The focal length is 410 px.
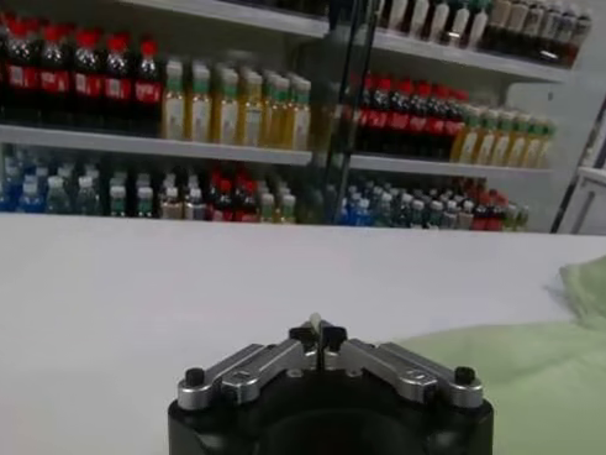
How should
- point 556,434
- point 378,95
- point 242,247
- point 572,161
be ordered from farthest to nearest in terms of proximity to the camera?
1. point 572,161
2. point 378,95
3. point 242,247
4. point 556,434

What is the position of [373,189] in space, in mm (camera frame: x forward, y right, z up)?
(1468, 250, 134)

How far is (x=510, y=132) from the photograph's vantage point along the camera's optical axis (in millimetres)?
1489

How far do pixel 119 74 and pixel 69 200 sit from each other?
0.363 meters

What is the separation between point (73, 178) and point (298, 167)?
0.688 meters

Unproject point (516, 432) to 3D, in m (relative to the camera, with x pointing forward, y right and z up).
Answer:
(0.281, 0.147, -0.141)

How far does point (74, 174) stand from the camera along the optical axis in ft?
3.744

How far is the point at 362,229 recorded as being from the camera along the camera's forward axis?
1.772 ft

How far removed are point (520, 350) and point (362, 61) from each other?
0.933 metres

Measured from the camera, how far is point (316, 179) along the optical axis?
124.0 centimetres

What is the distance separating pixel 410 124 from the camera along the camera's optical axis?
1.346 meters

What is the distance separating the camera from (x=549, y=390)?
0.322 m

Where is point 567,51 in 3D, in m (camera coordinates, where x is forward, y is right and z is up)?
(1.469, 0.937, 0.624)

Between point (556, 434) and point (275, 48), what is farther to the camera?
point (275, 48)

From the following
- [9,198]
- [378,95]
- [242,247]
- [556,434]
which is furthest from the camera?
[378,95]

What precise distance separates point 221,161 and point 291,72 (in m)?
0.392

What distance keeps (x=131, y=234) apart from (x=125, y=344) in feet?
0.540

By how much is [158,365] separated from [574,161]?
169.2 centimetres

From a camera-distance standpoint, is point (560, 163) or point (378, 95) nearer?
point (378, 95)

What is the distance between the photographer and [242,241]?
17.76 inches

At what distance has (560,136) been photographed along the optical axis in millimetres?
1564

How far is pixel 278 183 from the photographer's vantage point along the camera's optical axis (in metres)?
1.408

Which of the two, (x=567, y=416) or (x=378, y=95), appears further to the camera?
(x=378, y=95)
